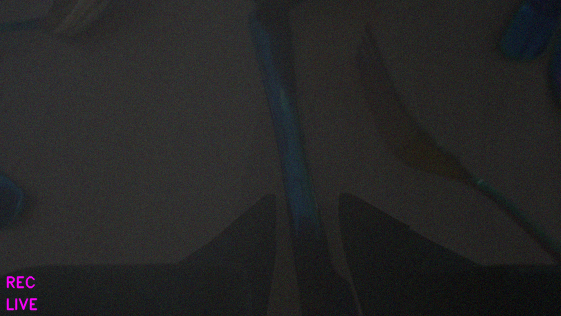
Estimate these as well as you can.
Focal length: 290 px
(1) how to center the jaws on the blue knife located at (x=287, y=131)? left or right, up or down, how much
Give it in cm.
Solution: left by 0.8cm, up by 2.7cm
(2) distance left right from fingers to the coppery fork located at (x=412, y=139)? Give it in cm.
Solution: right by 3.6cm
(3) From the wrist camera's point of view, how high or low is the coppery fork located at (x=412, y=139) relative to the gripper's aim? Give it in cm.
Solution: up by 2.8cm
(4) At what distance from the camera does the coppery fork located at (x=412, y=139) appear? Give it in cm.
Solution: 10.0cm
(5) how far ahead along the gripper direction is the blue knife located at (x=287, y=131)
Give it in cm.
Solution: 1.6cm
